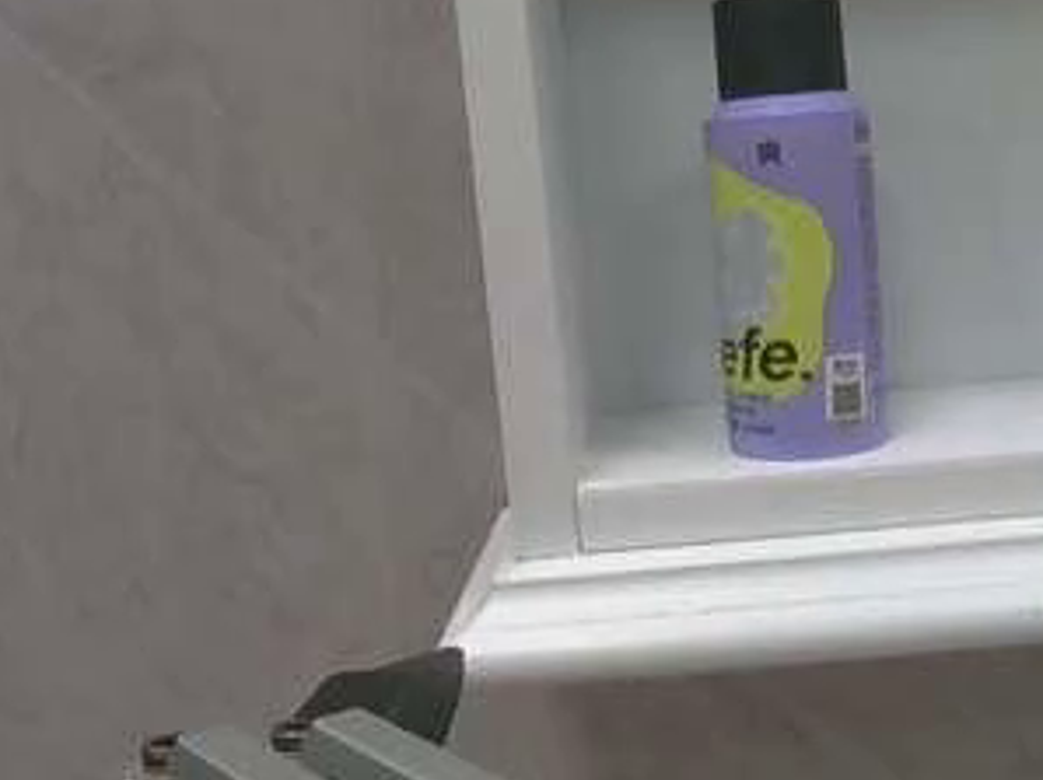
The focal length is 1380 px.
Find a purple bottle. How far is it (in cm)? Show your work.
Pixel: (785, 138)
Edge pixels: (719, 230), (872, 218)
Size in the image = sqrt((872 - 719)^2 + (230 - 218)^2) = 153 px
Actual size ≈ 3.9 cm
Depth = focal length * actual size / size in the image = 1380 * 3.9 / 153 = 35.2 cm
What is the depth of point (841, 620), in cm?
32.5
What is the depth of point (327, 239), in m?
0.43
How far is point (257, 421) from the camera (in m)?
0.44
